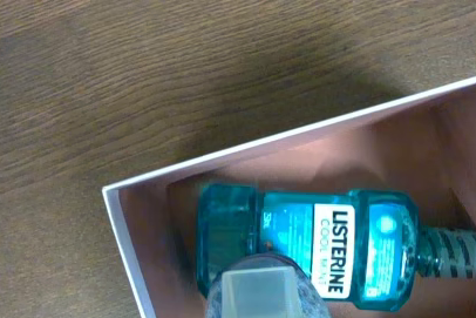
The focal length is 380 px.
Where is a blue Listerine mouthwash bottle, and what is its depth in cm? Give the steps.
Position in the image: (354, 238)
Edge pixels: (337, 299), (343, 195)
Size in pixels = √((343 − 337)² + (299 − 195)²) = 104 px
Physical size ≈ 6.5 cm
Distance = focal length × physical size ÷ size in pixels = 380 × 6.5 ÷ 104 = 23.8 cm
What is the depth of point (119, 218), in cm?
18.2
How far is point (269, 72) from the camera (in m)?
0.259
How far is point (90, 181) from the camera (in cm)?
26.7
